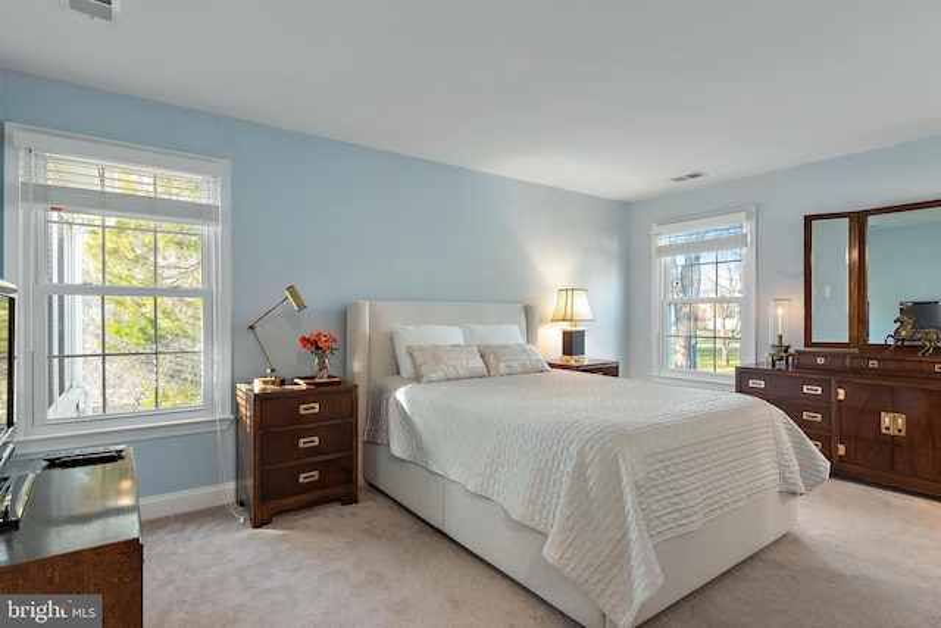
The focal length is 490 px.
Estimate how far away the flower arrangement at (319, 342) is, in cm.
311.9
